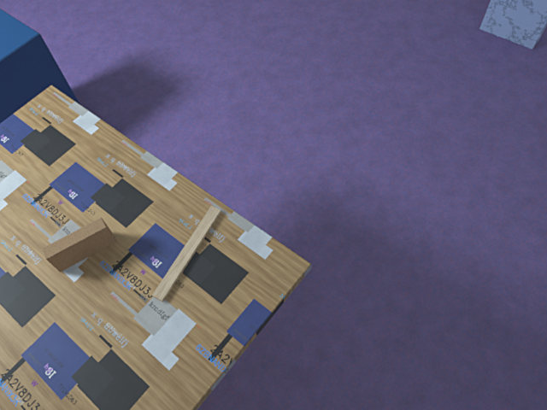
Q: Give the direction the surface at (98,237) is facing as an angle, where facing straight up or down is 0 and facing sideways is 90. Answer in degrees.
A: 89°.
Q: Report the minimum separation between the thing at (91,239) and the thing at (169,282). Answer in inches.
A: 6.3 in.
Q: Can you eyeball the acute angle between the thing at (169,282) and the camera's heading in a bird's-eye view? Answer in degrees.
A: 31°.
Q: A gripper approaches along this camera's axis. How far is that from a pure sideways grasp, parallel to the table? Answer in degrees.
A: 59°.
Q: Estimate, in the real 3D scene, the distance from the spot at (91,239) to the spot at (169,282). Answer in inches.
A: 8.1 in.
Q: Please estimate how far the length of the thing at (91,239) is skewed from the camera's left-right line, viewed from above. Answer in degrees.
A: 32°.
